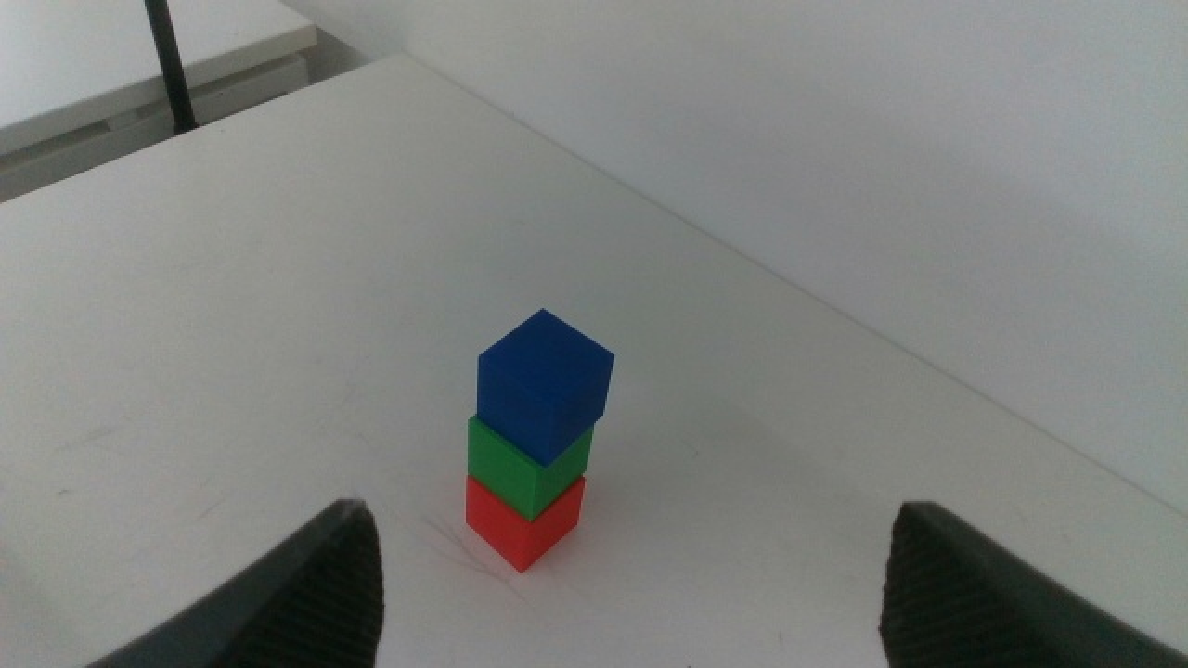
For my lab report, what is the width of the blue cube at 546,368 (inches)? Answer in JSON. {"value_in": 2.6}
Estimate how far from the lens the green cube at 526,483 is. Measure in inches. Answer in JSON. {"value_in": 17.7}
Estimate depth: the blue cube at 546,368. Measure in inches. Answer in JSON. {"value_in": 16.3}
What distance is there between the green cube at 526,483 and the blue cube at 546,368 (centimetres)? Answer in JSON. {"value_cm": 7.3}
